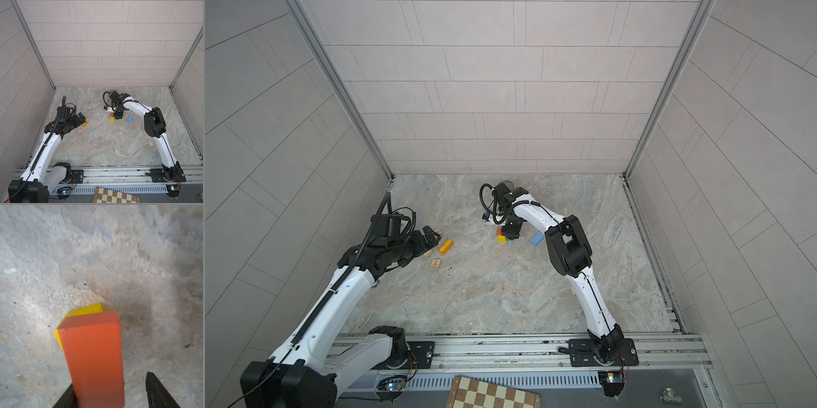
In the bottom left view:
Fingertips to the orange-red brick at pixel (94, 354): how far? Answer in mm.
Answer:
49 millimeters
